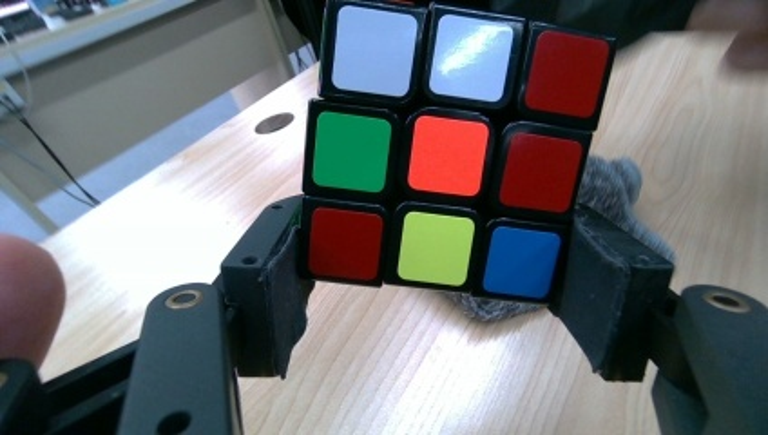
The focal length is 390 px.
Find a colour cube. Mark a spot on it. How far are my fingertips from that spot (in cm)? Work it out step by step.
Where the fingertips would meet: pixel (418, 224), depth ≈ 11.2 cm
Colour cube: pixel (453, 147), depth ≈ 8.3 cm
Forward = object depth − fingertip depth = 8.3 − 11.2 = -2.9 cm
Right of the fingertips ≈ 0.5 cm
Down from the fingertips ≈ -1.7 cm
Total distance = √(forward² + right² + down²) = √((-2.9)² + 0.5² + (-1.7)²) = 3.4 cm
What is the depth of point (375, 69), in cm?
8.1
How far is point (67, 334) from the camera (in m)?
0.27
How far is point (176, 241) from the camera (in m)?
0.33
